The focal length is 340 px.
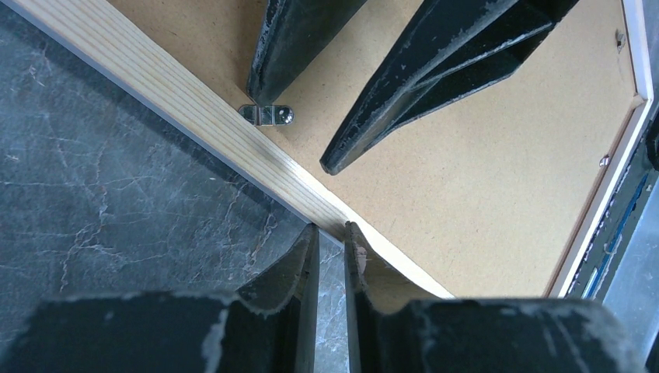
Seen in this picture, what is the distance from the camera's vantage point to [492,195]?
0.232 meters

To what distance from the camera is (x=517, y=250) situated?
0.268m

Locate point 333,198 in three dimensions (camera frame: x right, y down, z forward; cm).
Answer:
(0.0, 0.5, 14.6)

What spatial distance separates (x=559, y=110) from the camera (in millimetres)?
263

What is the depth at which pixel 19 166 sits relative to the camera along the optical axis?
0.326 feet

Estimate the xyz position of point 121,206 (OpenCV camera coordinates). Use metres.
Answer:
(-0.074, 0.007, 0.116)

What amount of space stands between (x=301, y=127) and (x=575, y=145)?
0.273 m

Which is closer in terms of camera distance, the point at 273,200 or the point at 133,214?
the point at 133,214

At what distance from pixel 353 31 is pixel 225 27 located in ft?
0.183

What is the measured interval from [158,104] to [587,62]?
0.325 meters

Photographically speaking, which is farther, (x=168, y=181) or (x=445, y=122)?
(x=445, y=122)

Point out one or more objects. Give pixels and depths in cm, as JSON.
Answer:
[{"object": "rail", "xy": [179, 98], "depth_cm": 10.4}]

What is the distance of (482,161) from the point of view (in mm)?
217

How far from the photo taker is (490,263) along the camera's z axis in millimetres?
247

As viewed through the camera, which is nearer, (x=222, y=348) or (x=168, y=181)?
(x=222, y=348)

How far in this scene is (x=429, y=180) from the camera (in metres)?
0.191

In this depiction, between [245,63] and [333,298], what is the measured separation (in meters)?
0.123

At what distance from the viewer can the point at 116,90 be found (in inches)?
4.29
